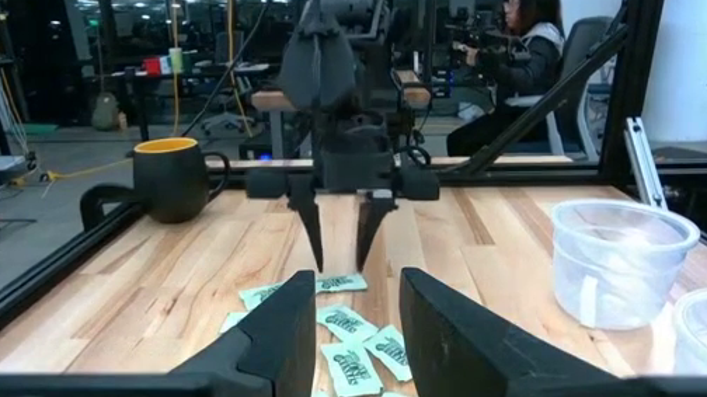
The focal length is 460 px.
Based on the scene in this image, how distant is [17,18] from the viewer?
3.963 metres

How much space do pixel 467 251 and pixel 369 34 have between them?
0.887 feet

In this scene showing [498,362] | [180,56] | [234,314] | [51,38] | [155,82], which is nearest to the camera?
[498,362]

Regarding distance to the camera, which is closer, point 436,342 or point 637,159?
point 436,342

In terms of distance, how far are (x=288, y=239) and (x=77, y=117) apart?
15.213 ft

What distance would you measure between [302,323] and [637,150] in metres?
0.751

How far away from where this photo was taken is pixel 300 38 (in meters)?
0.363

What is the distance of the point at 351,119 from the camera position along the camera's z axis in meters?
0.412

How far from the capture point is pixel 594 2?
3437 mm

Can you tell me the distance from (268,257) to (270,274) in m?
0.040

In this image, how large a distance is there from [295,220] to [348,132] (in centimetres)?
26.0

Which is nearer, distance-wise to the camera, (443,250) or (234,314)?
(234,314)

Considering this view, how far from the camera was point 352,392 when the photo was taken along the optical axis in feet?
1.060

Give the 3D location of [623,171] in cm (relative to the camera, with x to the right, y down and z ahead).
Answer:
(42.0, -4.1, 73.8)

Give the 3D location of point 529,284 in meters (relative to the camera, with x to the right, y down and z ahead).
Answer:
(0.175, 0.086, 0.465)

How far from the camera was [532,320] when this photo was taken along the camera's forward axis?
1.338 ft

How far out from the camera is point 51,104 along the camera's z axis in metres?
4.222

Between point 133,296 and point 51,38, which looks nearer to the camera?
point 133,296

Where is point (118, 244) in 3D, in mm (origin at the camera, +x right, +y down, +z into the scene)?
(-304, 60, 564)

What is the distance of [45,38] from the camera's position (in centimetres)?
403.1

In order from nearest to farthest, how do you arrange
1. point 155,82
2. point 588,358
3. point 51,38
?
point 588,358 → point 155,82 → point 51,38

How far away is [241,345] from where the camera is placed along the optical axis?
0.066 meters

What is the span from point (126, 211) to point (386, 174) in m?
0.414
